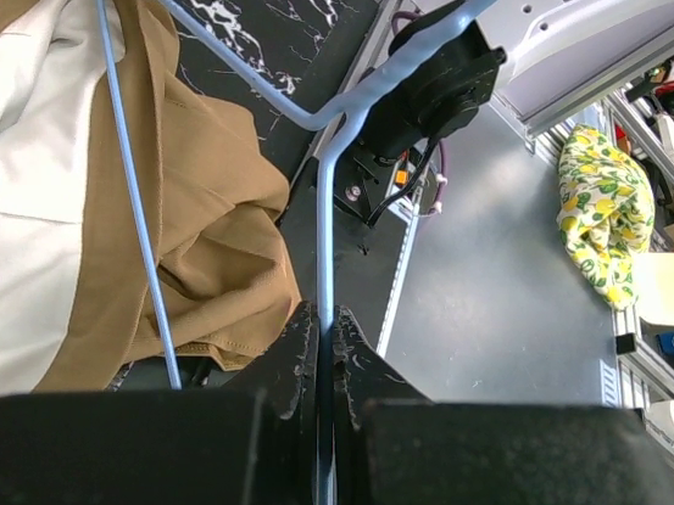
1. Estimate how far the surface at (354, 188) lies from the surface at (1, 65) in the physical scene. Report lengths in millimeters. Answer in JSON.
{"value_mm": 277}
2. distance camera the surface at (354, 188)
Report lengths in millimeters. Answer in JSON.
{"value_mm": 433}
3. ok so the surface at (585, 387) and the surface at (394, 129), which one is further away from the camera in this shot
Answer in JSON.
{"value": "surface at (585, 387)"}
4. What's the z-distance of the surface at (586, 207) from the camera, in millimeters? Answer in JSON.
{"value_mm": 632}
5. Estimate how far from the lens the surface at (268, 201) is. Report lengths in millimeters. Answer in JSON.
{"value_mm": 348}
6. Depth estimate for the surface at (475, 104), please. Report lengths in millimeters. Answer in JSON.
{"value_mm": 376}
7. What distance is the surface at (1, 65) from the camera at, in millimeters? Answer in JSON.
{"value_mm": 214}
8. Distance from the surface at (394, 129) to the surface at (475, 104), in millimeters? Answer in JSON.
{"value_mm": 82}
